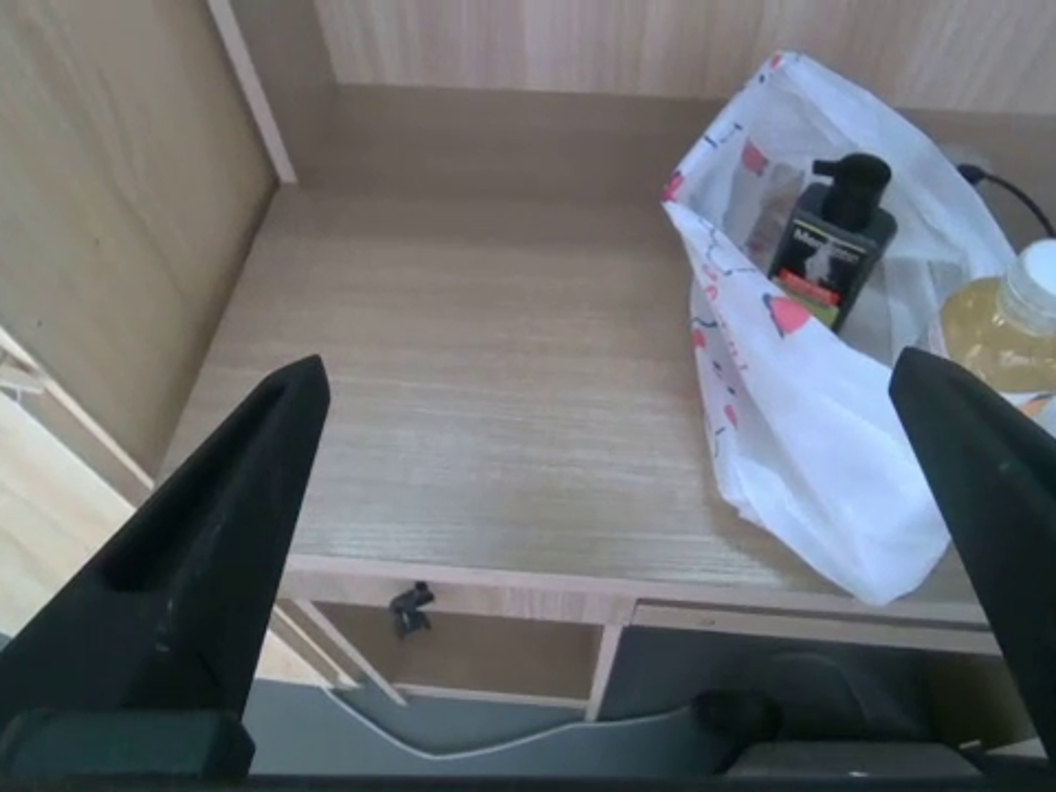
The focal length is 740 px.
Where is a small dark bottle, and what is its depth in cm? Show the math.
Position in the image: (839, 229)
Edges: (791, 216), (881, 255)
Size in the image = sqrt((881 - 791)^2 + (255 - 216)^2) = 98 px
True size ≈ 6.0 cm
Distance from the camera = focal length * true size / size in the image = 740 * 6.0 / 98 = 45.3 cm
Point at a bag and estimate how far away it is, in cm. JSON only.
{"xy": [819, 480], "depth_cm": 38.2}
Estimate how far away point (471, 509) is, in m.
0.450
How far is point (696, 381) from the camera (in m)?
0.503
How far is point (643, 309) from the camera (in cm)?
53.9
